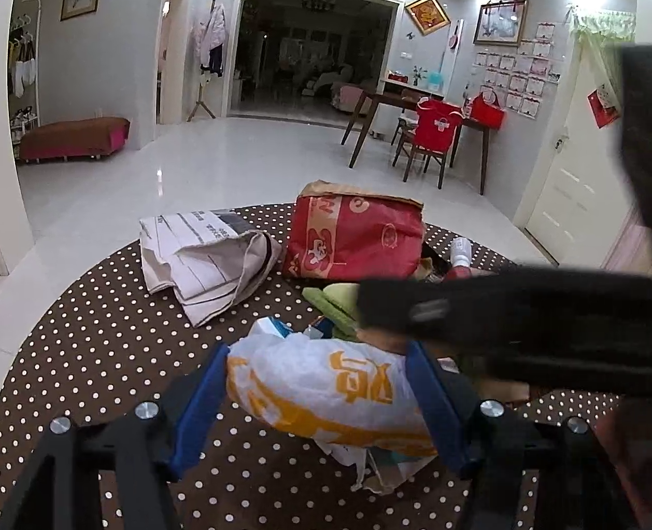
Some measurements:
Prompt: What distance is the polka-dot tablecloth located at (108, 343) from the camera at in metres?
Response: 0.17 meters

Prompt: Depth to pixel (118, 51), please. In metres, please.
Response: 1.92 meters

Prompt: Say how far the crinkled white-and-orange plastic bag located at (329, 395) is from pixel (57, 272). In metres, please.
Response: 1.58 meters

Prompt: From the camera, how far is the crinkled white-and-orange plastic bag located at (329, 395) in metres?
Response: 0.09 meters

